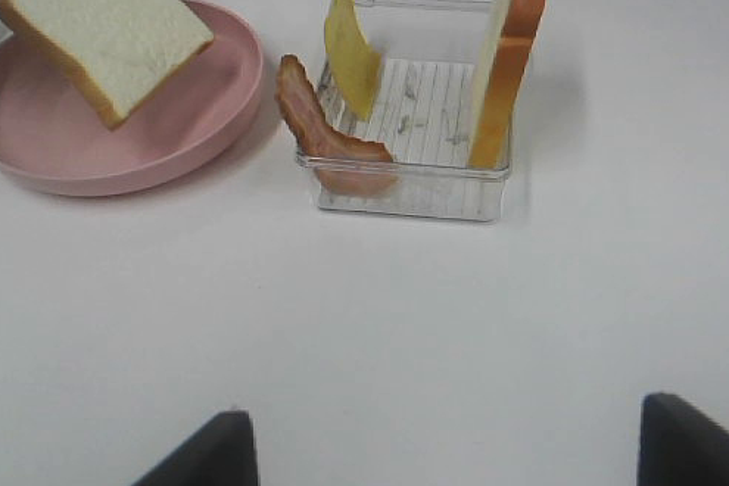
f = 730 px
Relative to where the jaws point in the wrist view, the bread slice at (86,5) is 5.7 cm up.
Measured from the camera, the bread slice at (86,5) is 44.8 cm away.
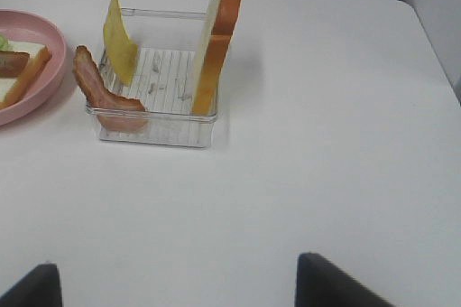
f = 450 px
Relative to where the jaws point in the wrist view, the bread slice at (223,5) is 6.6 cm up.
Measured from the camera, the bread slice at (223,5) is 41.2 cm away.
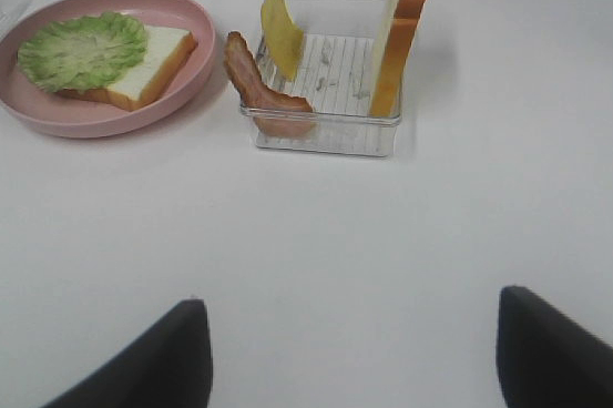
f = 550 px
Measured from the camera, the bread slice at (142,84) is 49.4 cm away.
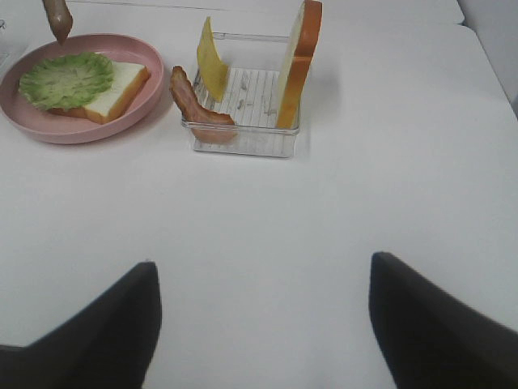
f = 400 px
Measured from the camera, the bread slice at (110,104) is 49.4 cm away.
